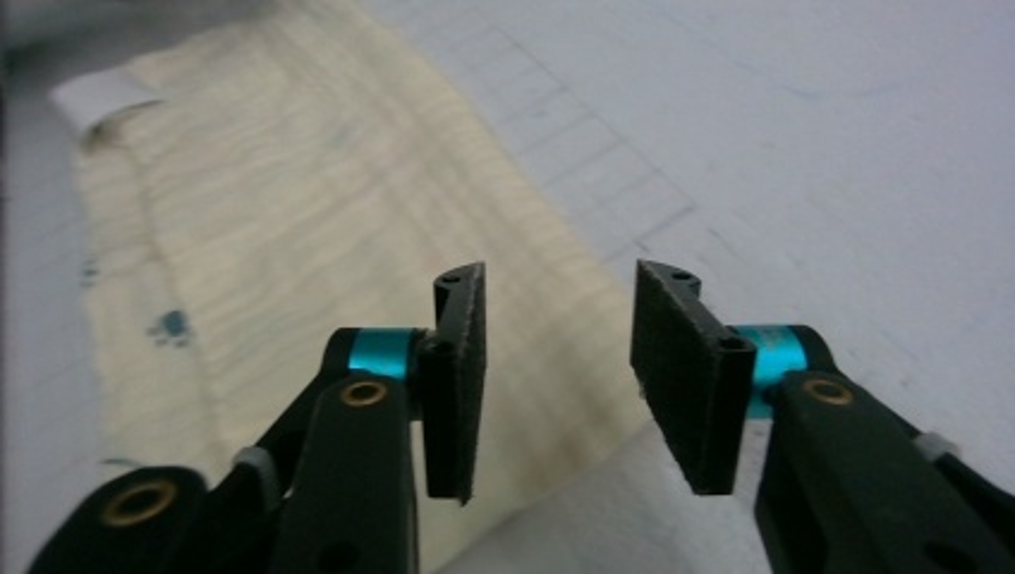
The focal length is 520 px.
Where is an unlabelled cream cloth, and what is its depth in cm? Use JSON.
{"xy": [293, 190], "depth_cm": 21.2}
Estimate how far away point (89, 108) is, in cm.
27.3
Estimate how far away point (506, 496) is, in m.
0.138
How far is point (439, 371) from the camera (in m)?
0.071
